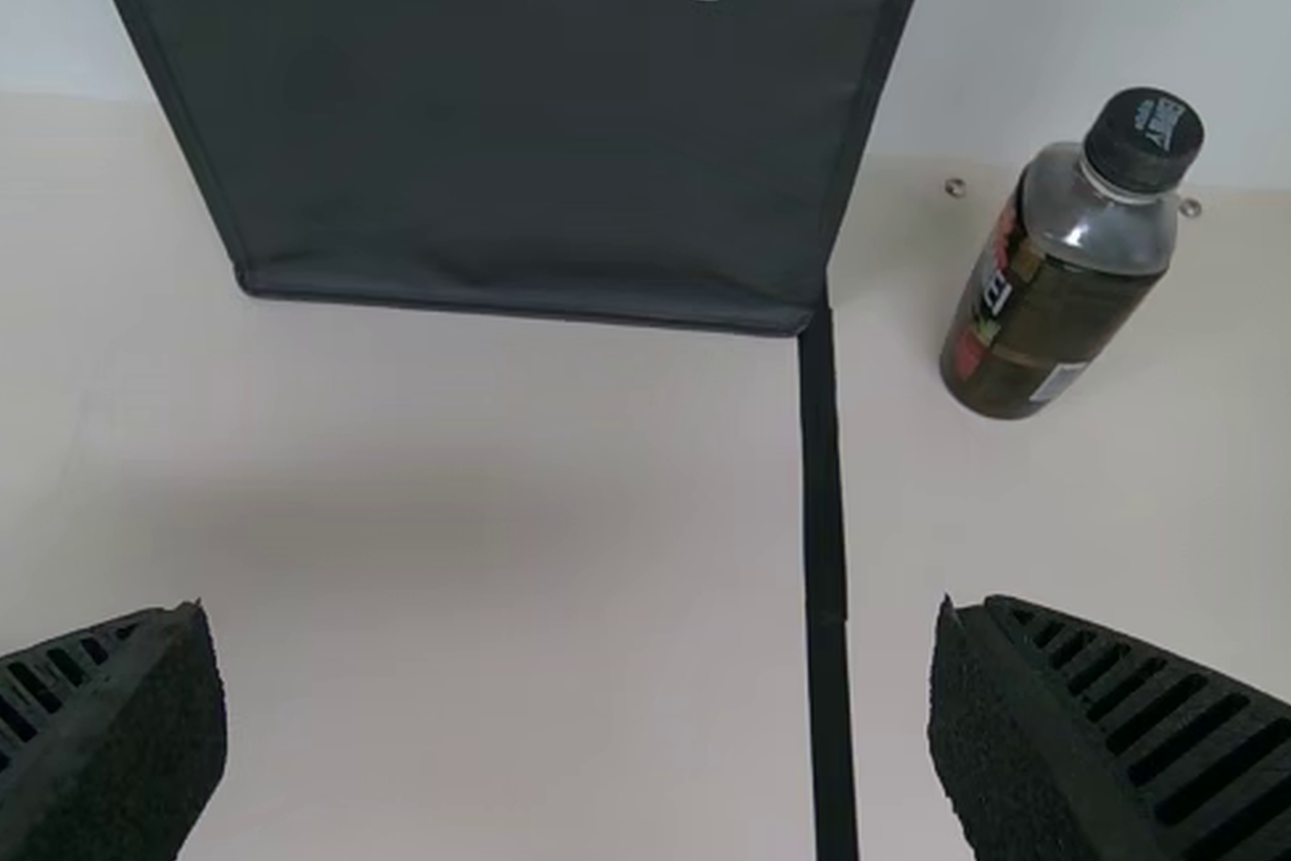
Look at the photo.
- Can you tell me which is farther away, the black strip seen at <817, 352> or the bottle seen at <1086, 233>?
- The black strip is deeper.
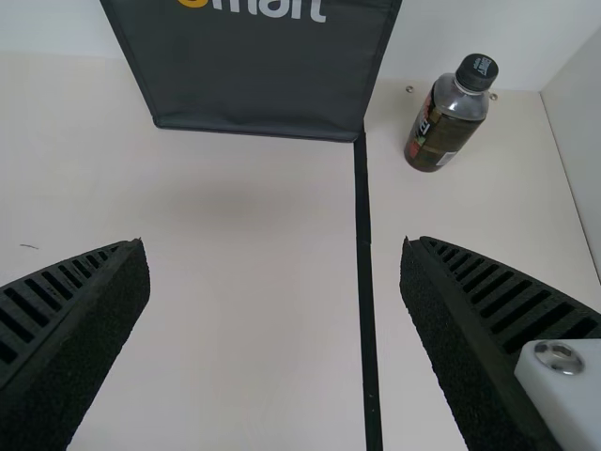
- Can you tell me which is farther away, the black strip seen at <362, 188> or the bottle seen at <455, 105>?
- The black strip is deeper.
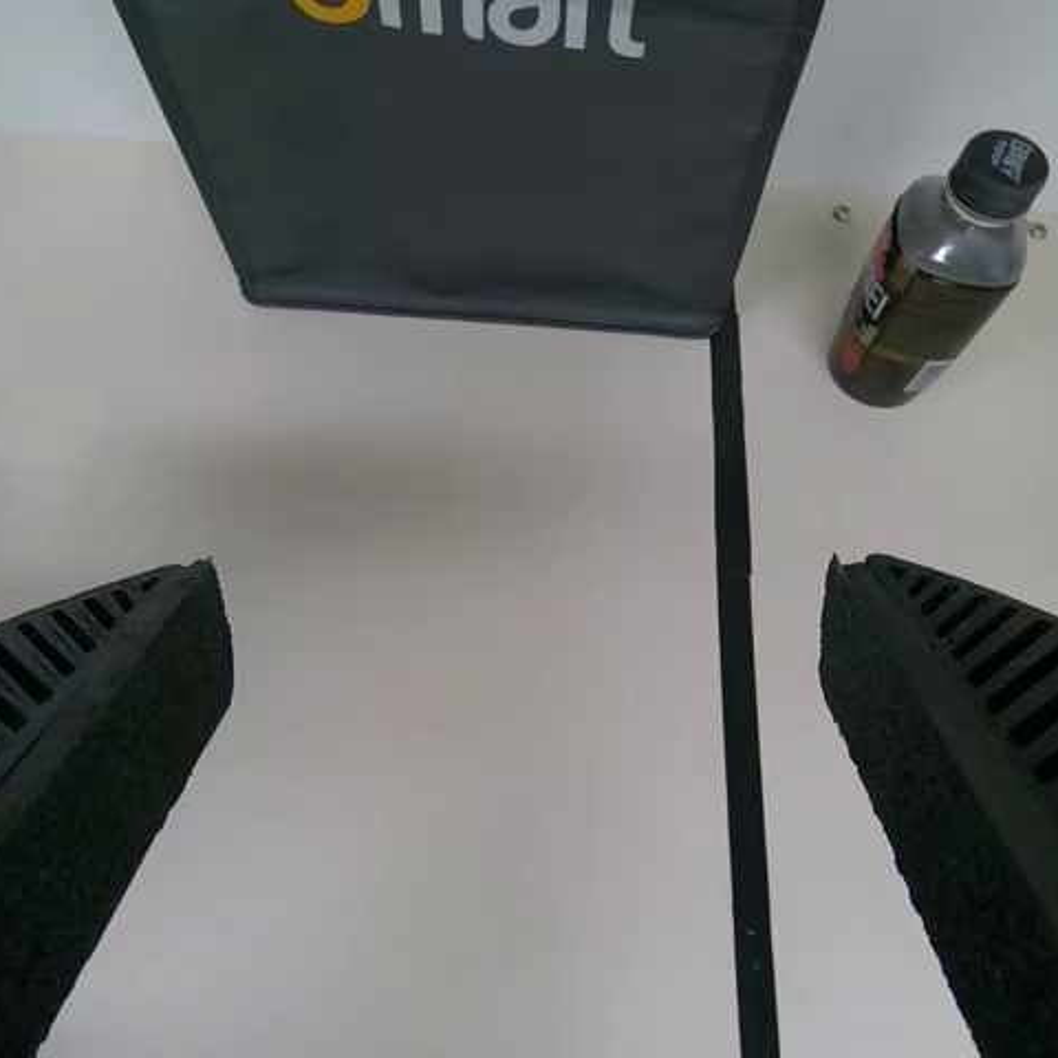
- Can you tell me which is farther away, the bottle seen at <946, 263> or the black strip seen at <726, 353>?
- The black strip is deeper.
